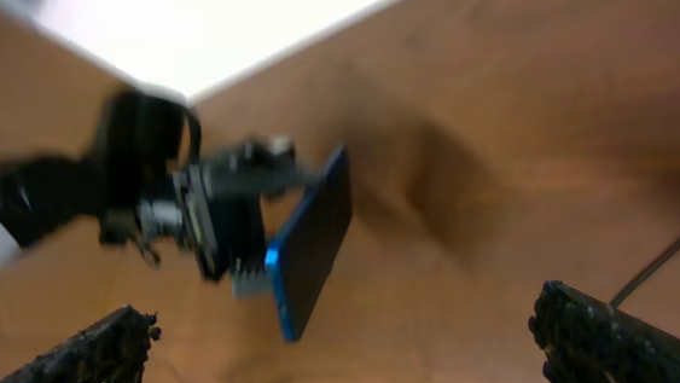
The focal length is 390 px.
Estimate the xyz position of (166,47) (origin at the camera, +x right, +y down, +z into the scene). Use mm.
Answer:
(-361, -298, 791)

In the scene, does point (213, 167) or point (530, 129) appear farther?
point (530, 129)

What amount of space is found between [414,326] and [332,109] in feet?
1.11

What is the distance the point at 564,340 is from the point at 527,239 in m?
0.28

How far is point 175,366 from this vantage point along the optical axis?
0.59 meters

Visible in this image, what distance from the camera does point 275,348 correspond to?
477 mm

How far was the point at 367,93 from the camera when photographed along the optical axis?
0.55 metres

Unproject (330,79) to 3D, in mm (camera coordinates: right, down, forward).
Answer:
(-16, -179, 623)

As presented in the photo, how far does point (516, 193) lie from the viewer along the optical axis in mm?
364

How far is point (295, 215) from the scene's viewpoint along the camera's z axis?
243mm

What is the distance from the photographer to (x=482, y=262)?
36.0 cm

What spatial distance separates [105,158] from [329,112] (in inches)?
13.74

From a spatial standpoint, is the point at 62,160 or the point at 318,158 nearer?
the point at 62,160

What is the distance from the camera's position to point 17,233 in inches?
9.61

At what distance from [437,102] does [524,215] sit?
0.18 meters

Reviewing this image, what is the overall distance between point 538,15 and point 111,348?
48.1cm

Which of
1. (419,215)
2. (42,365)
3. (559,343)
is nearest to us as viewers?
(42,365)

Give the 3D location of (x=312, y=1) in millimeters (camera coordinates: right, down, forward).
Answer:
(-45, -303, 619)

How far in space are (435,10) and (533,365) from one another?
0.44 metres

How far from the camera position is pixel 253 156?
28.5 cm

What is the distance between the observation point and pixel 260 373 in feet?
1.57

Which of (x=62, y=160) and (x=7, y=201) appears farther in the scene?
(x=62, y=160)

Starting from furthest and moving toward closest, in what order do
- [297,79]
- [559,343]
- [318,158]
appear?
[297,79] > [318,158] > [559,343]
